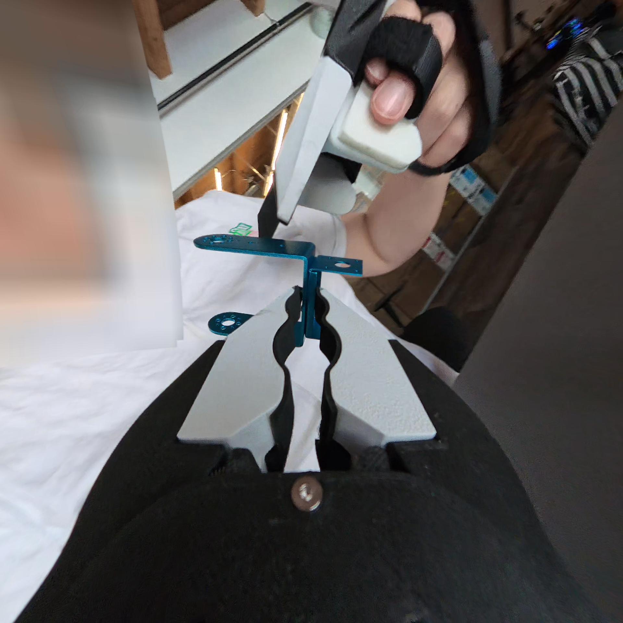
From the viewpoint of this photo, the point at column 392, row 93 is 11.1cm away.
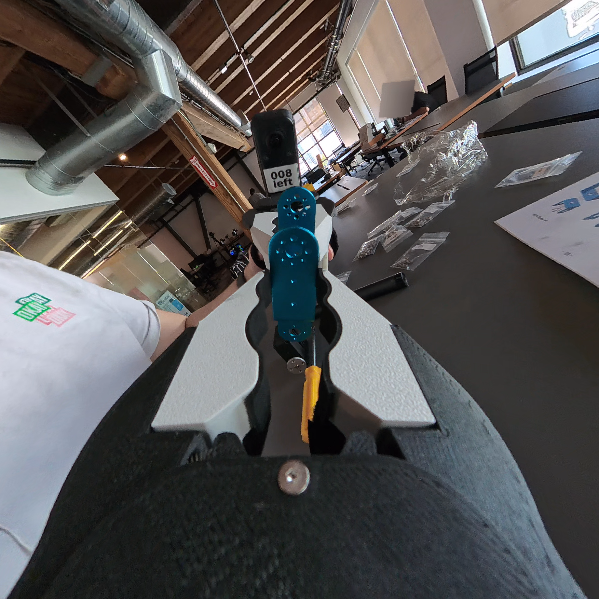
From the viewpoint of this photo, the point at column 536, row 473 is 11.5cm away.
